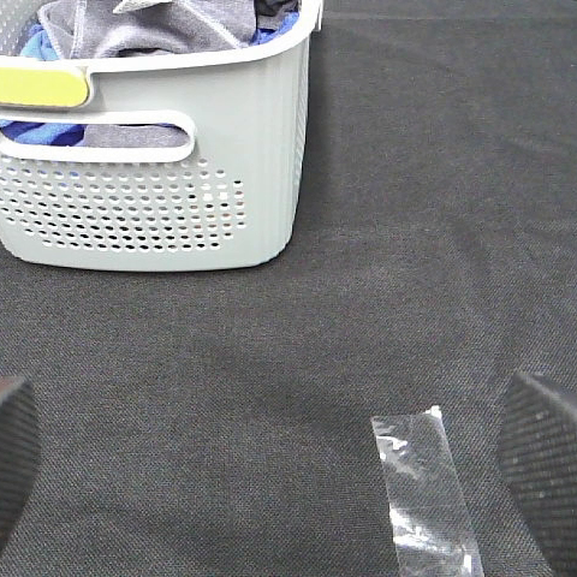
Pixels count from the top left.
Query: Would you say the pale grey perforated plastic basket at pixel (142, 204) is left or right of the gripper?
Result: Left.
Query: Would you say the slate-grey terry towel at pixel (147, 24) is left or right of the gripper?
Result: Left.
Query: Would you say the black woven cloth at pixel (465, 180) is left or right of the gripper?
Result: Right.
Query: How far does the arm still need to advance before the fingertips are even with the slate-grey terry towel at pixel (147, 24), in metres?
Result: 0.388 m.
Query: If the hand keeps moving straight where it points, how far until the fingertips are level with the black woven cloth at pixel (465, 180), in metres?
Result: 0.400 m.
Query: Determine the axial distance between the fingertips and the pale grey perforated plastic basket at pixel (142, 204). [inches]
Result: 10.8 in.
